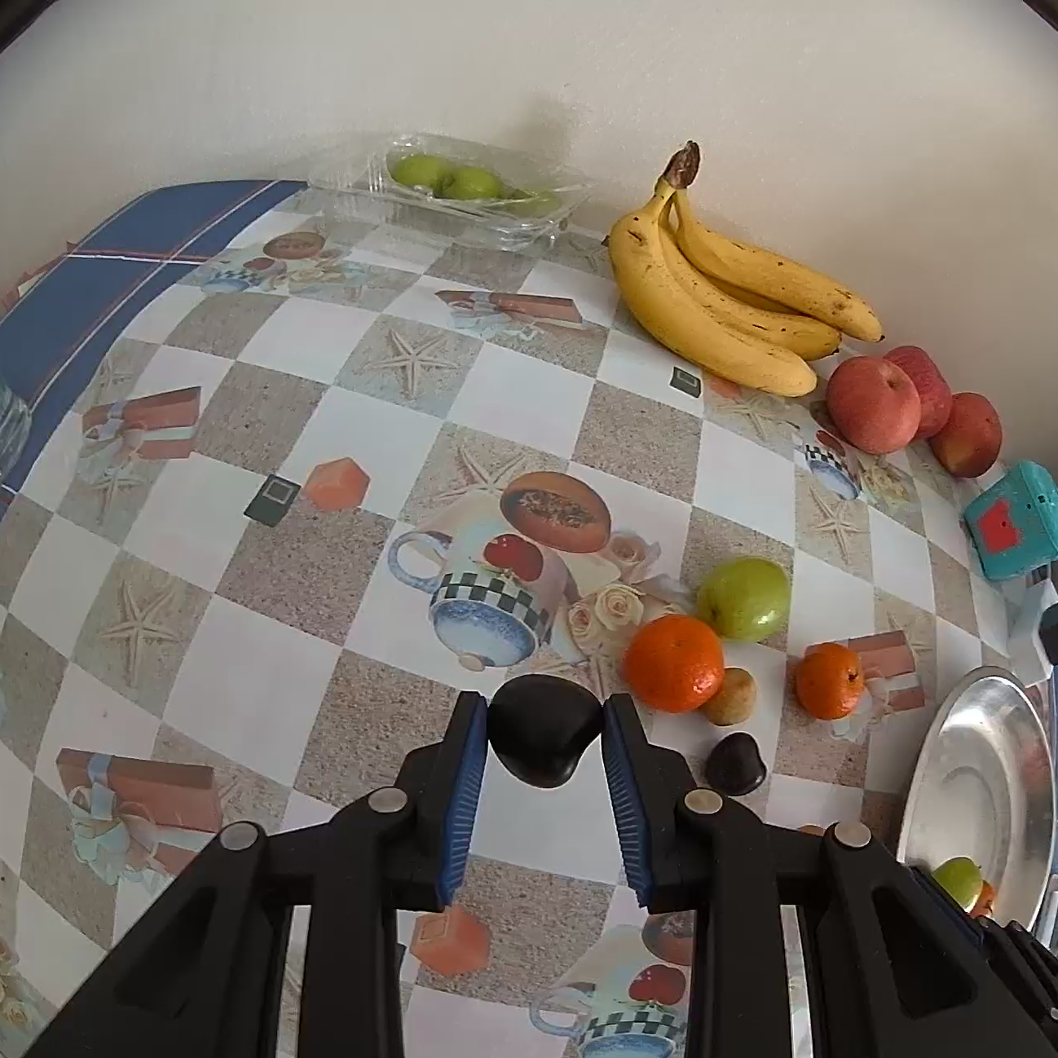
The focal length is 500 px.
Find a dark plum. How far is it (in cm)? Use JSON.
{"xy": [544, 734], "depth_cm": 11.3}
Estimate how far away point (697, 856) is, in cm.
6.6
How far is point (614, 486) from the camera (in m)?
0.245
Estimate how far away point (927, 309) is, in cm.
30.1
